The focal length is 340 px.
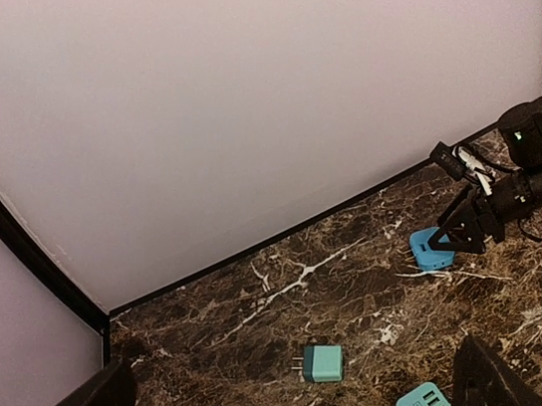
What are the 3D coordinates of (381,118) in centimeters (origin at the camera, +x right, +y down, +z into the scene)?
(19.0, -14.4, 55.7)

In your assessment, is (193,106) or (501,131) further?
(193,106)

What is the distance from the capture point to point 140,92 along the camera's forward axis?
0.413m

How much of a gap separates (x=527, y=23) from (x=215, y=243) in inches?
32.79

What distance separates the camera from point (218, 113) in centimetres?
46.6

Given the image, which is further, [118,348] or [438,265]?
[118,348]

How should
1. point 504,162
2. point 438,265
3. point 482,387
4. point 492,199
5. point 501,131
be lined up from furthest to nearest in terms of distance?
point 504,162, point 438,265, point 492,199, point 501,131, point 482,387

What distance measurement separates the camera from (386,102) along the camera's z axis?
1.788 ft

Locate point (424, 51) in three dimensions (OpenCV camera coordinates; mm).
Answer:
(269, -263, 514)

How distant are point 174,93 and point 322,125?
0.233 meters

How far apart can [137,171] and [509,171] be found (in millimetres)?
564

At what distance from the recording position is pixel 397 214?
537 mm

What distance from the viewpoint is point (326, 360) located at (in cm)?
36.6

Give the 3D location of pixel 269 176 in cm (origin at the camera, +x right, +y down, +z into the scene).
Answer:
(-0.2, -4.2, 54.5)

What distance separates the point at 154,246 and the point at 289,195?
24.1 cm

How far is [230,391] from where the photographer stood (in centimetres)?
39.2

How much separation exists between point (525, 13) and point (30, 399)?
3.723ft

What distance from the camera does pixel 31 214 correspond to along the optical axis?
0.440 meters

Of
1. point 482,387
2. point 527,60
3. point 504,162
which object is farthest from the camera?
point 527,60

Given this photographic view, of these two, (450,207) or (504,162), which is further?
(504,162)

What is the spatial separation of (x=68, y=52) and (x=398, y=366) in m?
0.560

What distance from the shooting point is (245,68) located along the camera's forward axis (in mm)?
444

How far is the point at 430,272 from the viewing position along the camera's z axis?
1.432 feet
